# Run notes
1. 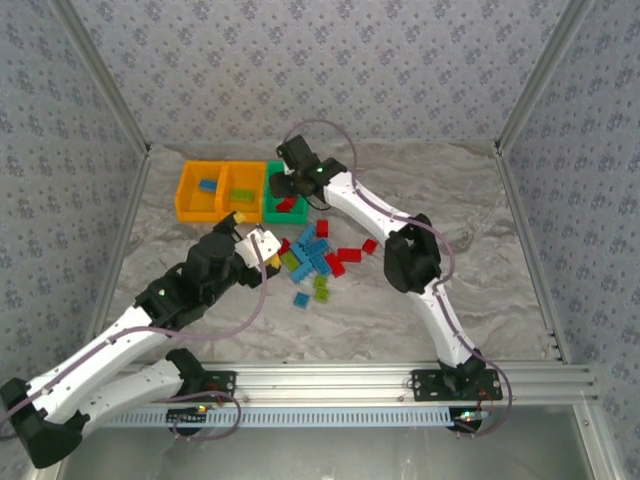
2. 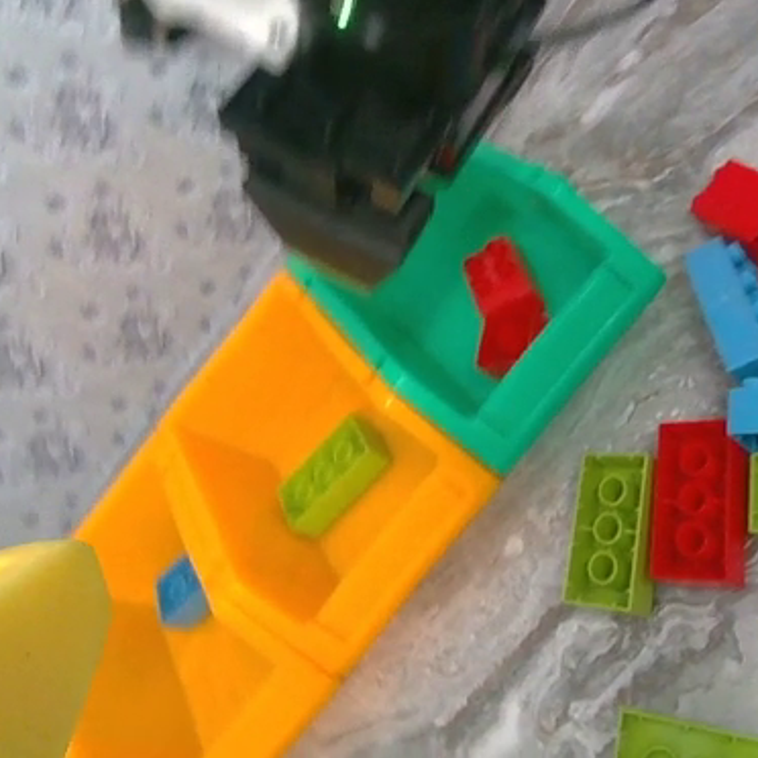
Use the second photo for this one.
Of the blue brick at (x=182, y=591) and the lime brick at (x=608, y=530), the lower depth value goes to the lime brick.
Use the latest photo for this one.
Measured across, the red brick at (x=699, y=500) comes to 0.037 meters.
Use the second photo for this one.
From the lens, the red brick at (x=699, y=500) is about 0.324 meters away.
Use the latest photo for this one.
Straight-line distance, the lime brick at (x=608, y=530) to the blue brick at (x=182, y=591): 0.274 meters.
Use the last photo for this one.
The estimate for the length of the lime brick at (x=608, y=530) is 0.064 meters.
